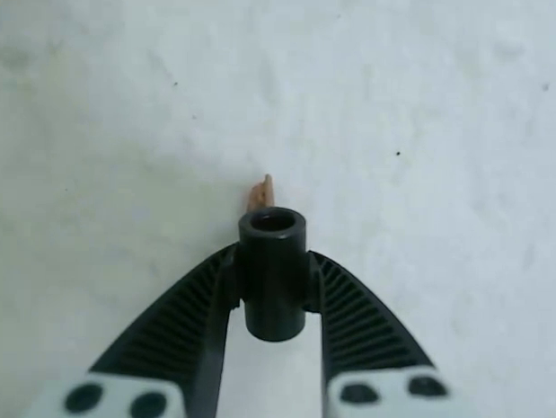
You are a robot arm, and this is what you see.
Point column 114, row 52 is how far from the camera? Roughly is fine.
It's 12 cm away.

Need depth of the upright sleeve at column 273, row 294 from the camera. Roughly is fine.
It's 12 cm away.

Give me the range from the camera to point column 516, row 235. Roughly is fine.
The camera is 14 cm from point column 516, row 235.

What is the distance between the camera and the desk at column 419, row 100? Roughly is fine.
Maybe 13 cm.

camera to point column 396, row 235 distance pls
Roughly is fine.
It's about 14 cm away.

